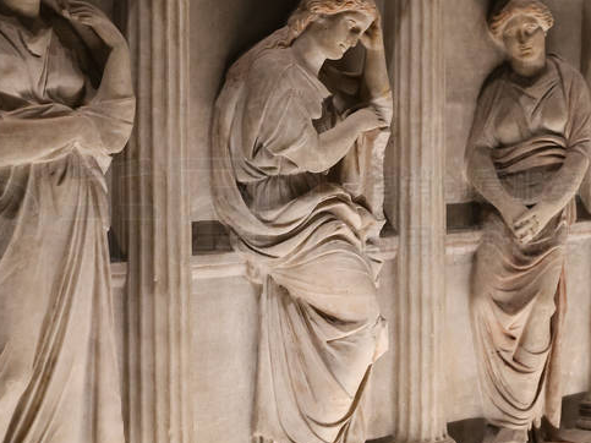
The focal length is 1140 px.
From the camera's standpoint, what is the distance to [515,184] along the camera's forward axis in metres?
5.56

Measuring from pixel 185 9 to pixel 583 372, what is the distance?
10.1ft

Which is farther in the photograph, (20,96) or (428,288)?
(428,288)

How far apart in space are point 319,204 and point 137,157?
815mm

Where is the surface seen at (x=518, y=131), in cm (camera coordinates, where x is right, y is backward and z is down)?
(109, -556, -44)

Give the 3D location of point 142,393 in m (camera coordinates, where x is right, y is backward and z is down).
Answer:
(-0.59, -4.48, 0.67)

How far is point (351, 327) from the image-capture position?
4881 mm

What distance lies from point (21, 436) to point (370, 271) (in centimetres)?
165

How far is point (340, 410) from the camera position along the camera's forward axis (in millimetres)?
4882

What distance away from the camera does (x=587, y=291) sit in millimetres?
6081

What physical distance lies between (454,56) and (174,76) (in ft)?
5.45

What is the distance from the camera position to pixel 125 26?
4406mm

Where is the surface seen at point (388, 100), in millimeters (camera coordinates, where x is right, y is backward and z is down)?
(410, -5016, -530)

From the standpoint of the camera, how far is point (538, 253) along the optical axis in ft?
18.3

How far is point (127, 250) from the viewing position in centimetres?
445

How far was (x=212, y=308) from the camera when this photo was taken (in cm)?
476

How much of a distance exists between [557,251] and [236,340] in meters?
1.76

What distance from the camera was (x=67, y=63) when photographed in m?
4.22

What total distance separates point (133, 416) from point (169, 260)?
0.62 metres

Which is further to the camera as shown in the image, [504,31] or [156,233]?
[504,31]
